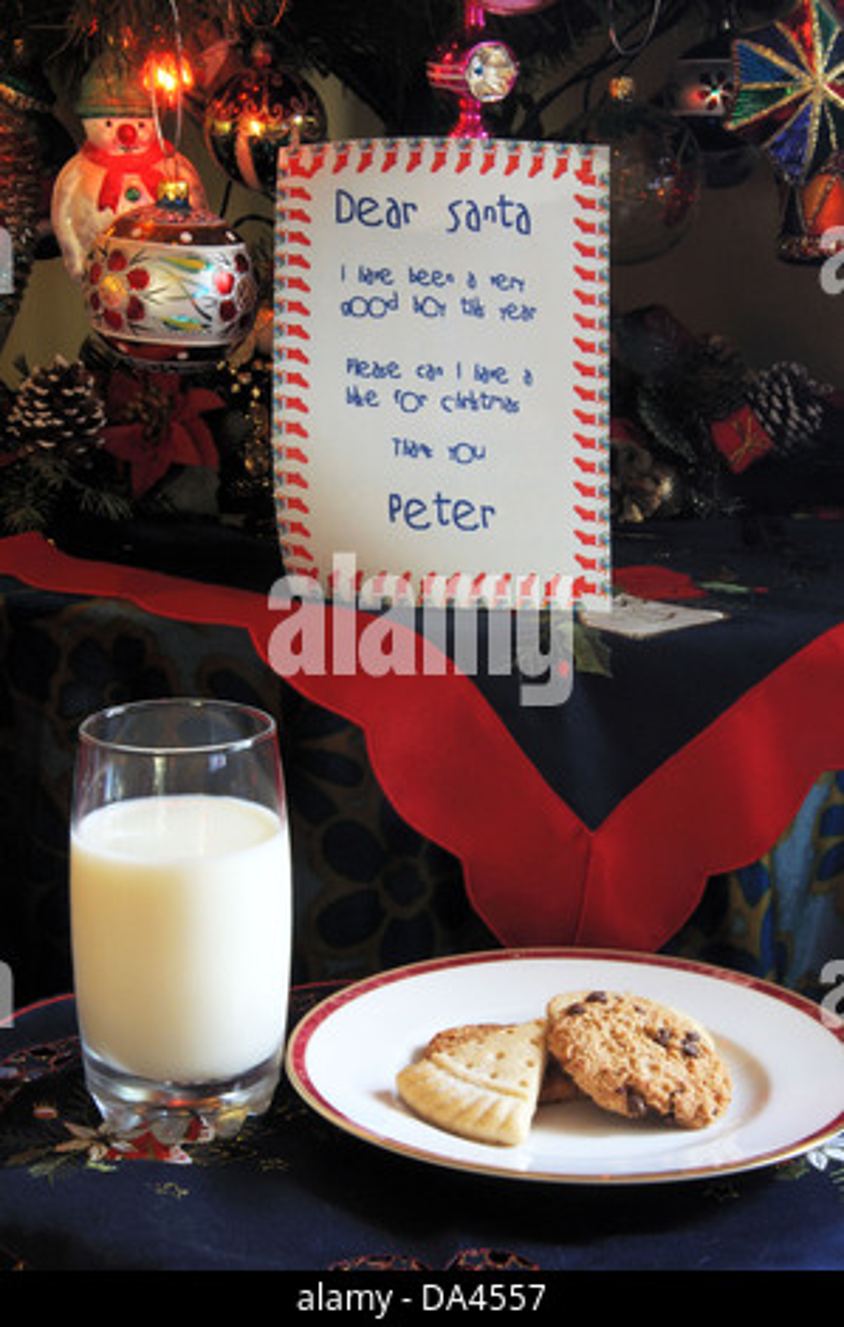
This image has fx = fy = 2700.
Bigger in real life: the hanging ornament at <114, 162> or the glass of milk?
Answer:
The glass of milk
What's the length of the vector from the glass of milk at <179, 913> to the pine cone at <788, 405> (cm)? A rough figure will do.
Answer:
54 cm
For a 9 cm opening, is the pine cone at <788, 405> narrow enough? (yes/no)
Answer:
Yes
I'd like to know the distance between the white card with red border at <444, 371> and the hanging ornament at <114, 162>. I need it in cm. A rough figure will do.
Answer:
20 cm
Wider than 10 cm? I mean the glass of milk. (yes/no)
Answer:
No
